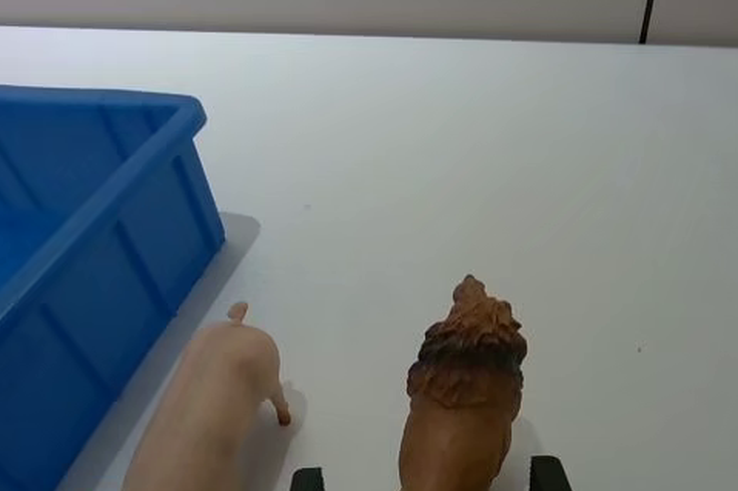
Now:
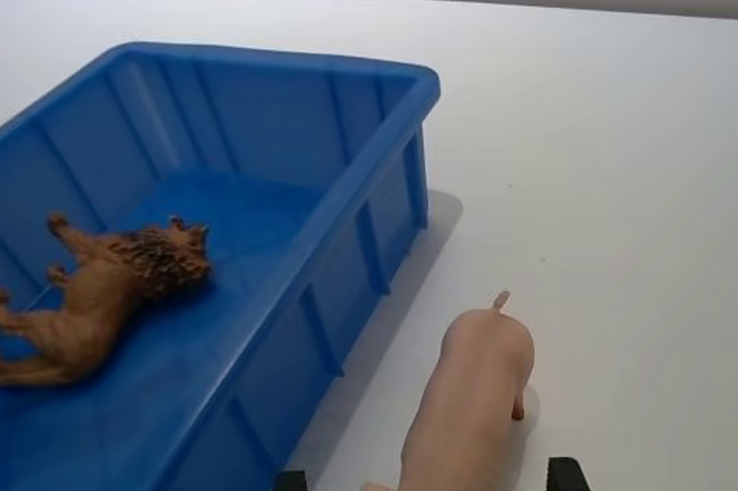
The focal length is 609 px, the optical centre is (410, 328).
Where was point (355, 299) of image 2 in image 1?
[128, 323]
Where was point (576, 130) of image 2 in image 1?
[376, 147]
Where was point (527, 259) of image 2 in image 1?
[315, 272]
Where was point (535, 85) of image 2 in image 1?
[343, 108]
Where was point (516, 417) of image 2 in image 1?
[284, 422]
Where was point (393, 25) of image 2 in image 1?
[216, 58]
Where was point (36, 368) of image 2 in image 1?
out of view
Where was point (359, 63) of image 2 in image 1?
[129, 96]
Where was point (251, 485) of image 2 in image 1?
out of view
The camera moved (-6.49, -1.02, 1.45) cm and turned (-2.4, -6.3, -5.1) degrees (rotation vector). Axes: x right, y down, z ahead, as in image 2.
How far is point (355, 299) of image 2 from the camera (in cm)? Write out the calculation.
Same point in image 1: (128, 323)
Lens distortion: small
Corrected for the turn = (128, 323) rotated by (2.4, 6.3, 5.1) degrees = (208, 277)
Parallax in x = 208 - 355 = -147 px
Pixels from centre = 208 - 410 = -202 px
Depth = (focal length × move right - pixels from centre × move ahead) / parallax = (609 × (-6.49) - (-202) × 1.45) / (-147) = (-3952.41 - (-292.9)) / (-147) = -3659.51 / (-147) = 24.9 cm
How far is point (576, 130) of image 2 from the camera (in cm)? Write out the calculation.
Same point in image 1: (376, 147)
Lens distortion: small
Corrected for the turn = (376, 147) rotated by (2.4, 6.3, 5.1) degrees = (461, 119)
Parallax in x = 461 - 576 = -115 px
Pixels from centre = 461 - 410 = 51 px
Depth = (focal length × move right - pixels from centre × move ahead) / parallax = (609 × (-6.49) - 51 × 1.45) / (-115) = (-3952.41 - 73.95) / (-115) = -4026.36 / (-115) = 35.0 cm
